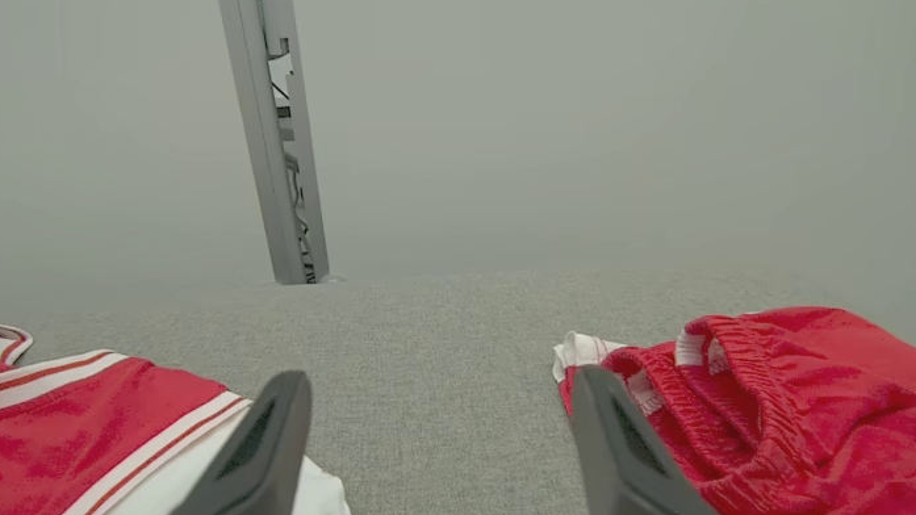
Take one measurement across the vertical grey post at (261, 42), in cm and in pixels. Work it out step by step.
Real size ≈ 6.8 cm
Opposite edges: (228, 47), (296, 37)
Apparent size = sqrt((296 - 228)^2 + (47 - 37)^2) = 69 px
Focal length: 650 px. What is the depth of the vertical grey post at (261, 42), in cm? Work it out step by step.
Distance = focal length * real size / apparent size = 650 * 6.8 / 69 = 64.1 cm
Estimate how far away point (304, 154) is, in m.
0.71
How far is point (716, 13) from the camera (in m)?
0.66
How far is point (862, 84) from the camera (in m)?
0.70
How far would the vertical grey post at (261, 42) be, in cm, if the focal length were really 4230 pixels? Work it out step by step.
Distance = focal length * real size / apparent size = 4230 * 6.8 / 69 = 416.9 cm
